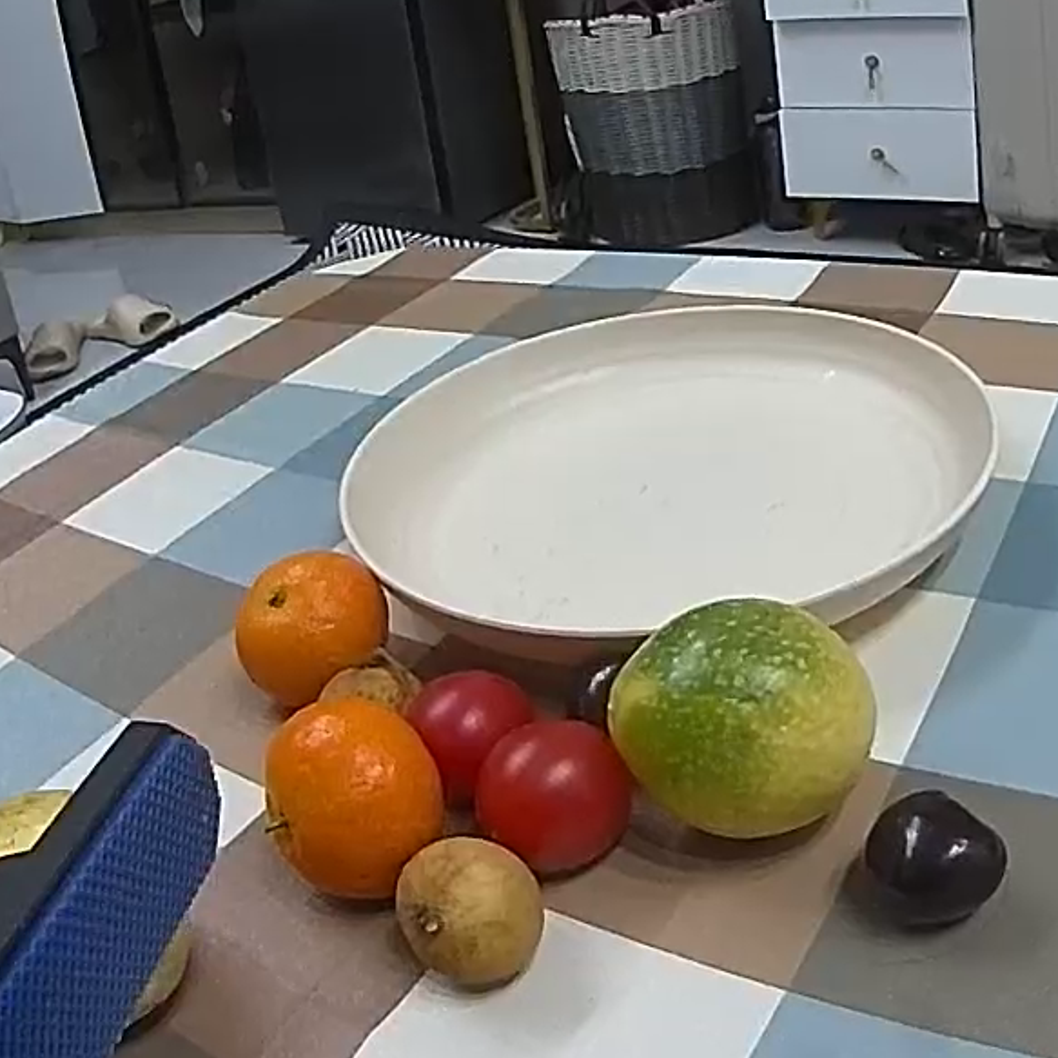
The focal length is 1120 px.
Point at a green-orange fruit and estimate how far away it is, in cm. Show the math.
Location: (744, 717)
Edge pixels: (676, 615), (817, 827)
Apparent size = √((817 − 676)² + (827 − 615)²) = 255 px
True size ≈ 4.9 cm
Distance from the camera = focal length × true size / apparent size = 1120 × 4.9 / 255 = 21.5 cm
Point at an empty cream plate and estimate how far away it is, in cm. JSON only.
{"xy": [663, 450], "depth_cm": 37.2}
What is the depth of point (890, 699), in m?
0.257
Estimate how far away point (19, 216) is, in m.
3.080
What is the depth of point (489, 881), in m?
0.188
